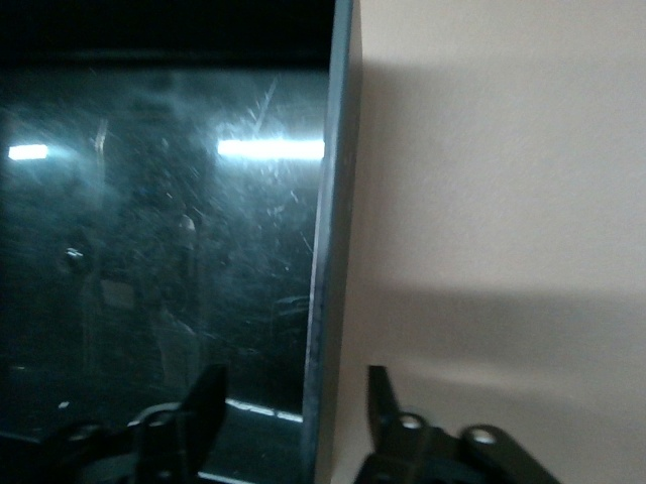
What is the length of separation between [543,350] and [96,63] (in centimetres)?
28.5

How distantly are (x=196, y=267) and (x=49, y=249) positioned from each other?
100 millimetres

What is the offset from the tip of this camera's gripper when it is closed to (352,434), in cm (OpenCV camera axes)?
(2.5, 3.8, 3.5)

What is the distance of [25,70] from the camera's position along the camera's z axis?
23.8cm

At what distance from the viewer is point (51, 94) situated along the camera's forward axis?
23.5 centimetres

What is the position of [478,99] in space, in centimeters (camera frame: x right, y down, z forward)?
(7.2, -6.8, 18.3)

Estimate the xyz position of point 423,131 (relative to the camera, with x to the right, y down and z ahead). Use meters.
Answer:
(0.047, -0.054, 0.189)

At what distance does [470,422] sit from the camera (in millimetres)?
188

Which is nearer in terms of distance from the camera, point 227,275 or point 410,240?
point 410,240

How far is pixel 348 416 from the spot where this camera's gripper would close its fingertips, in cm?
5.3

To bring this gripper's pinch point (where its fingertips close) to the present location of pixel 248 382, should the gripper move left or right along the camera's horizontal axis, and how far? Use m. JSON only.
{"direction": "left", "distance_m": 0.031}

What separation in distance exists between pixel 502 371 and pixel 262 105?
17.9cm

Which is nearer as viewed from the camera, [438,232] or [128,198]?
[438,232]

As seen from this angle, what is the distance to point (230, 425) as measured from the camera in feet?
0.66

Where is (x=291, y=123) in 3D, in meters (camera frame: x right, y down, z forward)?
(-0.018, -0.063, 0.205)

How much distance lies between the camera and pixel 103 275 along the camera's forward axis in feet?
0.76

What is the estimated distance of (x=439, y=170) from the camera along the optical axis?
187mm

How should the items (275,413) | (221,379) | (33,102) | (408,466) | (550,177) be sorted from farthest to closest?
(33,102) > (275,413) > (550,177) > (221,379) > (408,466)

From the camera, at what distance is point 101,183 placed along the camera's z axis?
0.755ft

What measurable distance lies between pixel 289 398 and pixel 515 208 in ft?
0.49

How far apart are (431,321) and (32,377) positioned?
24.9cm

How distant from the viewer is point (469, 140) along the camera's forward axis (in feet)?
0.60

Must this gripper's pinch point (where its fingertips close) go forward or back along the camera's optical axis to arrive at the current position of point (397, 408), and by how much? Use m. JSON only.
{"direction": "back", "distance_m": 0.041}

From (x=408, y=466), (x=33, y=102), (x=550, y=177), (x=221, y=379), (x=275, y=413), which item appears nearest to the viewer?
(x=408, y=466)

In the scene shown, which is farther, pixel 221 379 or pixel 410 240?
pixel 410 240

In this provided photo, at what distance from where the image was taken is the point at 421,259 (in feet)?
0.62

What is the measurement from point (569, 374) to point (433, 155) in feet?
0.39
